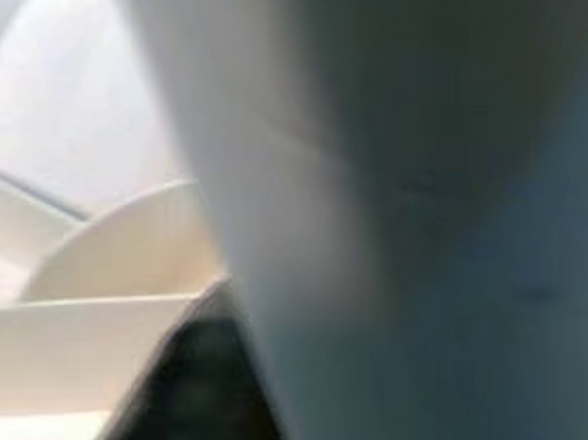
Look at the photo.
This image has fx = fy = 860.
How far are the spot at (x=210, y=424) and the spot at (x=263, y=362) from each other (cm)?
Just about 0.6 cm.

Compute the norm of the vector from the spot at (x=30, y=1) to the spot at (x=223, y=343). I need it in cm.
Best guess: 20.2 cm.

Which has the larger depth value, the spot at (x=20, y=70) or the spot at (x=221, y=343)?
The spot at (x=20, y=70), by depth.

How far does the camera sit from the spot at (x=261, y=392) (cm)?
Looks like 6.4 cm.

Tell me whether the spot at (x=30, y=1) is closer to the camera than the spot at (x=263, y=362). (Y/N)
N.

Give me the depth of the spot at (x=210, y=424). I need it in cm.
It's roughly 6.3 cm from the lens.

